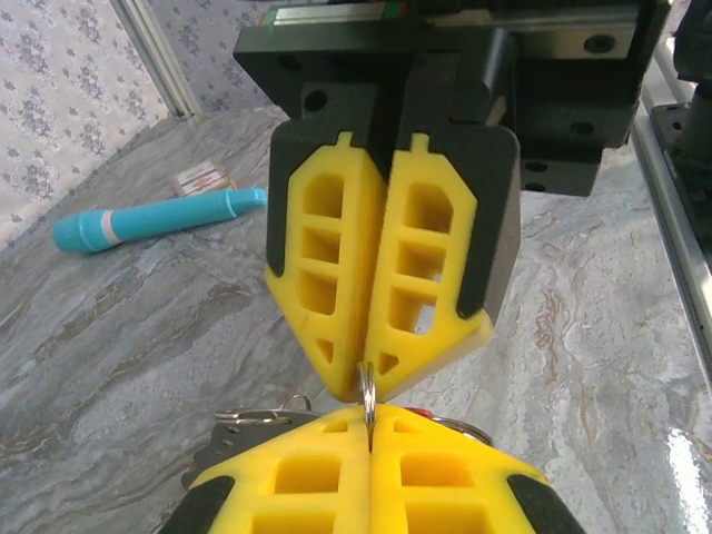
[request] The teal pen-like stick located at (155, 218) from the spot at pixel (458, 442), distance?
[reply] 46.5 cm
[request] Please compare the spot at pixel (151, 442) and the teal pen-like stick located at (155, 218) and say which is nearer to the camera.
[reply] the spot at pixel (151, 442)
[request] Answer this for the image: the spot at pixel (458, 442) closer to the camera than the spot at pixel (141, 406)? Yes or no?
[reply] yes
[request] Say whether the spot at pixel (43, 243) is located less than 20 cm from the camera that shot this. Yes or no?
[reply] no
[request] Taking 50 cm as the threshold, is the spot at pixel (77, 366) beyond it from the camera? Yes or no?
[reply] no
